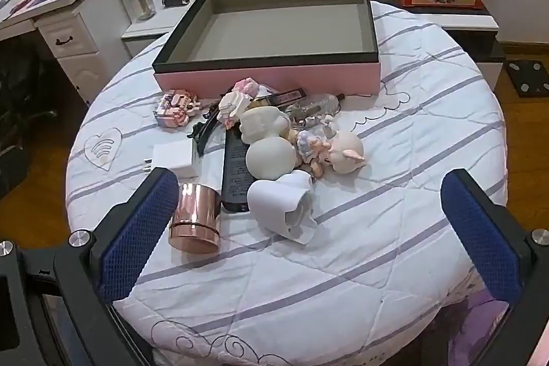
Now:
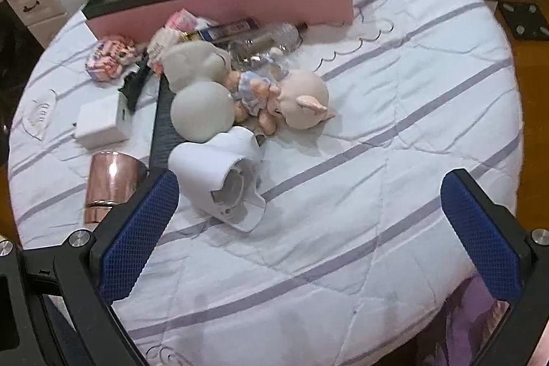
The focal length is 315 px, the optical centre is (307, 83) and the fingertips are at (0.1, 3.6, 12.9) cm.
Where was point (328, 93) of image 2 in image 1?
[363, 147]
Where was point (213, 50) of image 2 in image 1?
[279, 113]
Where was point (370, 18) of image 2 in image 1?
[392, 91]
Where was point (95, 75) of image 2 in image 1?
[163, 121]
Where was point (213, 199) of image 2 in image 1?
[284, 220]
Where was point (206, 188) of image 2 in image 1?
[280, 211]
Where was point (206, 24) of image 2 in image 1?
[267, 90]
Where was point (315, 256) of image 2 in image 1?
[353, 261]
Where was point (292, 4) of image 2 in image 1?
[333, 79]
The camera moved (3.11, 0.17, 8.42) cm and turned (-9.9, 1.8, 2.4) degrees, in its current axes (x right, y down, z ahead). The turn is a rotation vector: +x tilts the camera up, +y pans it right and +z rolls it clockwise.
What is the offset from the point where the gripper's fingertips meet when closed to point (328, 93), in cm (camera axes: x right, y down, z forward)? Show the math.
In image 1: (363, 147)
Lens distortion: too large to triangulate
Estimated depth ≈ 21.6 cm
Right of the camera = (x - centre x) × depth / focal length = (328 - 307) × 21.6 / 315 = 1.4 cm
Down from the camera = (y - centre y) × depth / focal length = (93 - 83) × 21.6 / 315 = 0.7 cm
From the fingertips = (right, down, depth) - fingertips = (1.4, 0.7, 21.6) - (0.1, 3.6, 12.9) = (1.3, -2.9, 8.7) cm
Between the fingers? no
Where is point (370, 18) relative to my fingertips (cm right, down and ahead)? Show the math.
In image 1: (392, 91)
Lens distortion: too large to triangulate
Estimated depth ≈ 28.5 cm
Right of the camera ≈ 5.9 cm
Down from the camera ≈ -6.0 cm
From the fingertips = (right, down, depth) - fingertips = (5.9, -6.0, 28.5) - (0.1, 3.6, 12.9) = (5.8, -9.6, 15.6) cm
Between the fingers? no
